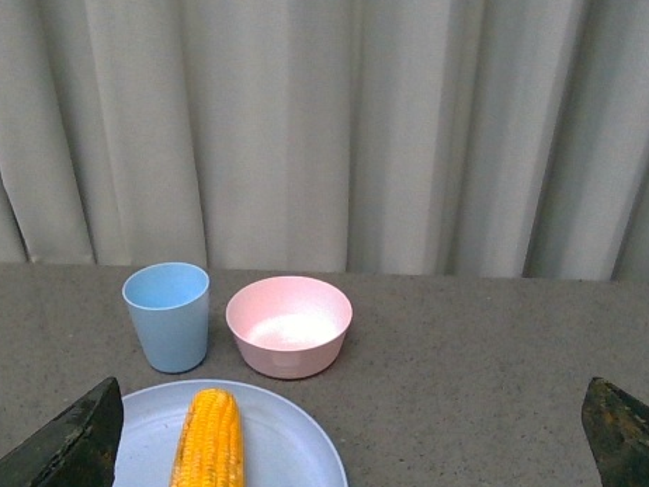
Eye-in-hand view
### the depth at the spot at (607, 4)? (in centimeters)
Somewhere near 57.8 cm.

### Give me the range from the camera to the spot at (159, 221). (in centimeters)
Depth: 64.8 cm.

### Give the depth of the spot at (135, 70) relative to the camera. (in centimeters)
Roughly 55.6 cm.

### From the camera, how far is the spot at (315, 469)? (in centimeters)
40.5 cm.

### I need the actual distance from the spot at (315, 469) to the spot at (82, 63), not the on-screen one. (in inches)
I'd say 18.3 in.

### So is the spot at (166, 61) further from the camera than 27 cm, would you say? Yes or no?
yes

